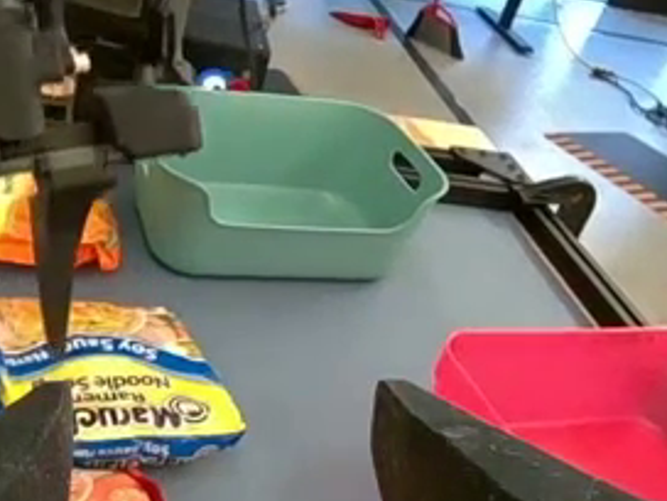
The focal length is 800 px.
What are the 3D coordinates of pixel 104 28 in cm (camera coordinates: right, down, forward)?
(-16.7, -16.3, 57.3)

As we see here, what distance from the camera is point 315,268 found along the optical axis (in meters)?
0.545

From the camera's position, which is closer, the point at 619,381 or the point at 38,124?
the point at 38,124

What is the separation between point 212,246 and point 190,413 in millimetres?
164

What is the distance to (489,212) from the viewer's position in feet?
2.395

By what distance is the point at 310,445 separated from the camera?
426 millimetres

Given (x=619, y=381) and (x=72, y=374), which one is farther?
(x=619, y=381)

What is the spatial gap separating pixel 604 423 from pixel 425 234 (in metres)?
0.211

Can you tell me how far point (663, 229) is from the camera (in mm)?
2989

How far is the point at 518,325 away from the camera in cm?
58.9

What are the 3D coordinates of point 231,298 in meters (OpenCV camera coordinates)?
(-0.066, 0.031, 0.515)

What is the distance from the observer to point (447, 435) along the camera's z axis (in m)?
0.090

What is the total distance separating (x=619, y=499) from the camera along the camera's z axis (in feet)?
0.254

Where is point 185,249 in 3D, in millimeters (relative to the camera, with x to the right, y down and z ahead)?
(-97, -1, 516)

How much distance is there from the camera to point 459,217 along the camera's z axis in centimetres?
71.1

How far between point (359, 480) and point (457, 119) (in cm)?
302.8

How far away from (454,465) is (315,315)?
1.446ft

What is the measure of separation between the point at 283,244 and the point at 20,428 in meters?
0.443

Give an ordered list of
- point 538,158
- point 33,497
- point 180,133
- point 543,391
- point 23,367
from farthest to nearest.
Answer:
point 538,158, point 543,391, point 23,367, point 180,133, point 33,497

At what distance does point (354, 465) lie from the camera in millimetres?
424

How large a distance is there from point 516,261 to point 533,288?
35mm

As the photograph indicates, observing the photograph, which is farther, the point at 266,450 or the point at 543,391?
the point at 543,391

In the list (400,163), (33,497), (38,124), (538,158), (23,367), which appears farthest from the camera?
(538,158)
